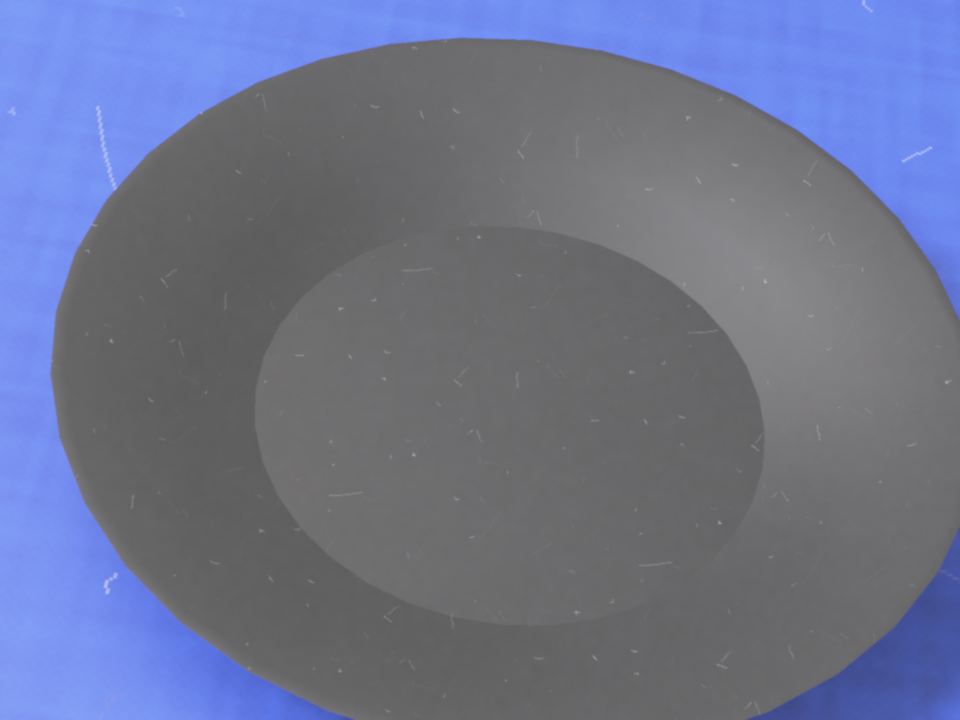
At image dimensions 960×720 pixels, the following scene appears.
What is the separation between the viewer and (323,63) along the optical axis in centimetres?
55.1

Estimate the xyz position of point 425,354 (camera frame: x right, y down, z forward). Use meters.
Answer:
(-0.012, -0.001, 0.523)

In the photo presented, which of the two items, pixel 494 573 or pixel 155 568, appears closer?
pixel 155 568

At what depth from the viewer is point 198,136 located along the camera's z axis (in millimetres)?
533

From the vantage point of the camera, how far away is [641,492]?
1.651ft

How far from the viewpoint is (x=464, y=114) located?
0.56 m

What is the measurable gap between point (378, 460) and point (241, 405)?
1.27 inches

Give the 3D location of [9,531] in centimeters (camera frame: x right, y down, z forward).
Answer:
(-9.8, 3.6, 48.8)

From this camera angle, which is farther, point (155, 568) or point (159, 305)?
point (159, 305)

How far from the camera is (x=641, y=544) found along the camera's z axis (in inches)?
19.46

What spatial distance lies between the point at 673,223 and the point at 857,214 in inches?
1.69

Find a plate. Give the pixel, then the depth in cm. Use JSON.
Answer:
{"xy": [512, 389], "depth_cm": 51.9}

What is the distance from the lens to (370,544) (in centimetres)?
48.8

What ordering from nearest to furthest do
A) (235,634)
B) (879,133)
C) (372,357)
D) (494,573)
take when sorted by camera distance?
(235,634)
(494,573)
(372,357)
(879,133)

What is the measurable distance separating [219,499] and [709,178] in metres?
0.14

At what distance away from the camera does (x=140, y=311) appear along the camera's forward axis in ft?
1.66

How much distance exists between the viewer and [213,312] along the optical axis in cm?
51.9

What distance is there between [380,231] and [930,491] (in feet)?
0.47
